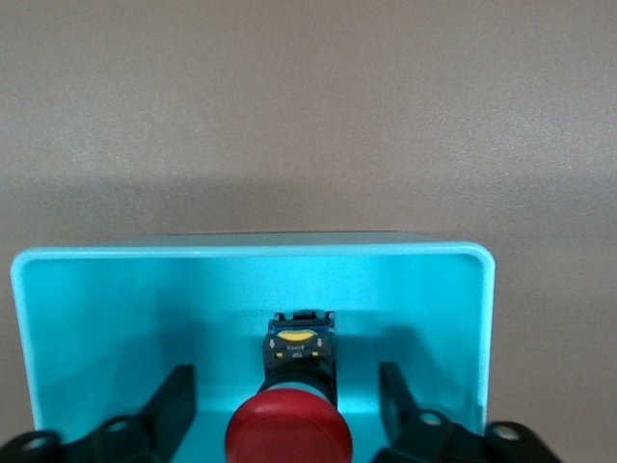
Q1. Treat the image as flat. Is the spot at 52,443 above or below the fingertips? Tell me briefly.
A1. In the image, the spot at 52,443 is below the fingertips.

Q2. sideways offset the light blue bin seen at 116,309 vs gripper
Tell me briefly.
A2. About 74 millimeters to the left.

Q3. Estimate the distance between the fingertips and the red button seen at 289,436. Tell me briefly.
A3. I estimate 61 millimeters.

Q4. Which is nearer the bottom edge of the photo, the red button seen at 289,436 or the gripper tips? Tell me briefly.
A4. The red button seen at 289,436 is nearer the bottom of the photo than the gripper tips.

